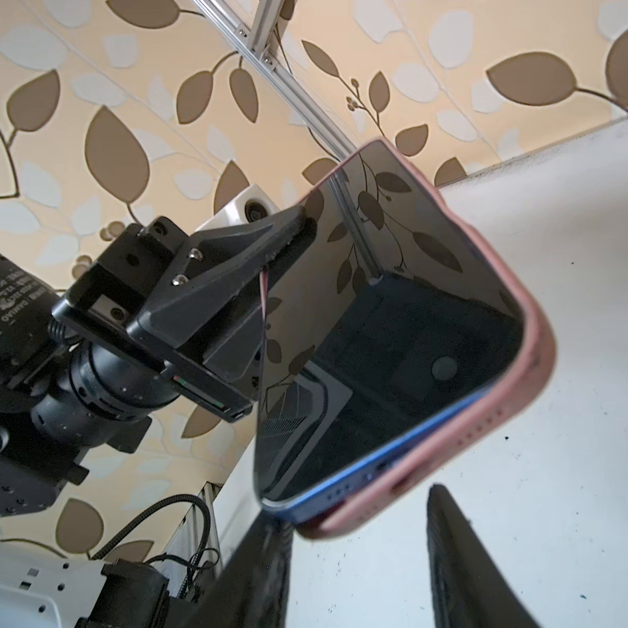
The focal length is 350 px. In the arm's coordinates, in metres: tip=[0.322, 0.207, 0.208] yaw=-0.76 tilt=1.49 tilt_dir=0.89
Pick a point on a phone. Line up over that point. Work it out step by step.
Phone: pixel (444, 319)
Going straight down, the gripper lands at: (356, 506)
Error right in the image ~ 0.048 m
Error up in the image ~ 0.009 m
Image right, in the arm's axes = (cos(yaw), sin(yaw)) = (cos(-0.76), sin(-0.76)) = (0.725, -0.689)
Image up, in the arm's axes = (-sin(yaw), cos(yaw)) = (0.689, 0.725)
Move = error right * image right + error up * image up = 0.048 * (0.725, -0.689) + 0.009 * (0.689, 0.725) = (0.041, -0.027) m
Target = tip + move = (0.322, 0.207) + (0.041, -0.027) = (0.363, 0.180) m
Length of the move = sqrt(0.041**2 + (-0.027)**2) = 0.049 m
Lined up to begin with (within 0.02 m)? 0.049 >= 0.02, so no
